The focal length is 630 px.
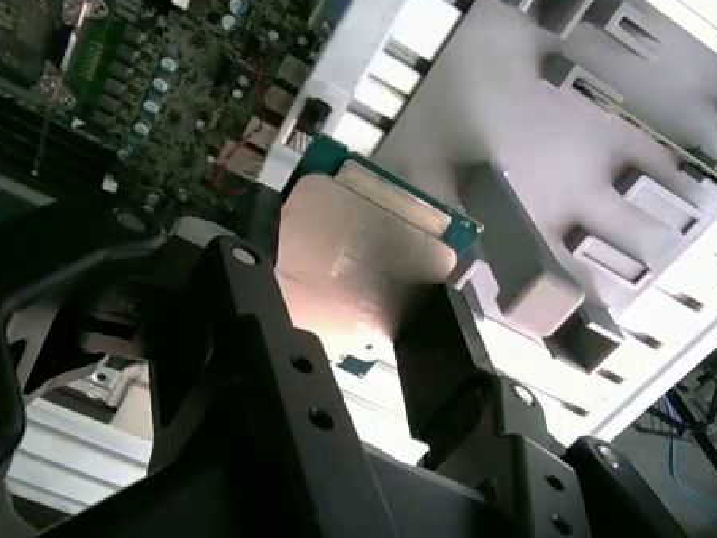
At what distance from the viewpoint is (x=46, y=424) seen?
19.87 inches

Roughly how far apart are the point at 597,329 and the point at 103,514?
0.407 meters

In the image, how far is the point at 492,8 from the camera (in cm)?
35.9

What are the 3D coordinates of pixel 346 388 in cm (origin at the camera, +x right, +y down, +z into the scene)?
(-1.0, 9.4, 49.6)

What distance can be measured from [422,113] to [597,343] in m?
0.199

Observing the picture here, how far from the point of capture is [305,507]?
0.209ft

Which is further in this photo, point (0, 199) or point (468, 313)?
point (0, 199)

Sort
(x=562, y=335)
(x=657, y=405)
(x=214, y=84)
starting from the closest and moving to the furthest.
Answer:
(x=214, y=84) → (x=562, y=335) → (x=657, y=405)

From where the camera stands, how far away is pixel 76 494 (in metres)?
0.550

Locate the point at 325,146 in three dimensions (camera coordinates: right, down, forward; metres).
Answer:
(-0.007, -0.026, 0.135)

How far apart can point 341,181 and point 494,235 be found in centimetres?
22.7

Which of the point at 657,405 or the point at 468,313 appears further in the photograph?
the point at 657,405

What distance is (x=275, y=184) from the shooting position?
0.749 ft

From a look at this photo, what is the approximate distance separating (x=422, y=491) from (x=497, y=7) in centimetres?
33.1

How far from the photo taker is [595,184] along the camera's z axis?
0.414m

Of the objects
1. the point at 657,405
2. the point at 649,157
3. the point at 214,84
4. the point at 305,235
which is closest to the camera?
the point at 305,235

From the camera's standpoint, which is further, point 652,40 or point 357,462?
point 652,40

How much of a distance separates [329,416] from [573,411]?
1.615 ft

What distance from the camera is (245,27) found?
0.342 metres

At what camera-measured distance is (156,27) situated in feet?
1.114

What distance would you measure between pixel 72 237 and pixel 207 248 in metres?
0.025

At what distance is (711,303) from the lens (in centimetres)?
47.4

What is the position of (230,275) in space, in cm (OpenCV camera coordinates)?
(-2.0, 0.1, 9.9)
